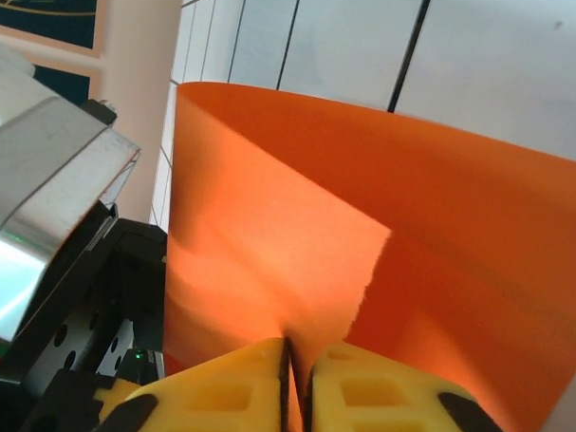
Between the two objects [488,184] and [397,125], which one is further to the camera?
[397,125]

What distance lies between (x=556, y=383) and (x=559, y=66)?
0.066 m

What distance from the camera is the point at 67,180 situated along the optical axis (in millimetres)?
77

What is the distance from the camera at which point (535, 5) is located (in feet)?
0.281

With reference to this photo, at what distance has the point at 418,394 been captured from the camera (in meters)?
0.062

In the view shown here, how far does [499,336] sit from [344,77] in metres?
0.112

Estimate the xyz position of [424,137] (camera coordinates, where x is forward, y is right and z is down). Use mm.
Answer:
(101, 37, -21)

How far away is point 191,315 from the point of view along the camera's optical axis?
0.122 metres

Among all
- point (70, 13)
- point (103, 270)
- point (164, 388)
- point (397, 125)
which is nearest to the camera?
point (164, 388)

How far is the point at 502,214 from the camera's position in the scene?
8.0cm

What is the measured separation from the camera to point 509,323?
0.254 ft

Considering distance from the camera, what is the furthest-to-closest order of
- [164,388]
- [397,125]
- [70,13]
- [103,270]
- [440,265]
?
1. [70,13]
2. [103,270]
3. [397,125]
4. [440,265]
5. [164,388]

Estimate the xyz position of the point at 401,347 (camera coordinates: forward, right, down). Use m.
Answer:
(0.091, 0.028, 0.032)

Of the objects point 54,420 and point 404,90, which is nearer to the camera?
point 54,420

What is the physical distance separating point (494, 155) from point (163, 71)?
2.121ft

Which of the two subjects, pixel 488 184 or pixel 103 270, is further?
pixel 103 270

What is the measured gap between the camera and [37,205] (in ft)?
0.233

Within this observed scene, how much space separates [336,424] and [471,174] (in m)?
0.063

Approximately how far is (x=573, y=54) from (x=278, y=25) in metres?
0.171

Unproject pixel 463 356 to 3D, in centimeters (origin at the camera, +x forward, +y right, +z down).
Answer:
(8.4, 4.0, 3.2)

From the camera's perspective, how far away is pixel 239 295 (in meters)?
0.100

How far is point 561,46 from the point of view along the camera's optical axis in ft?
0.263
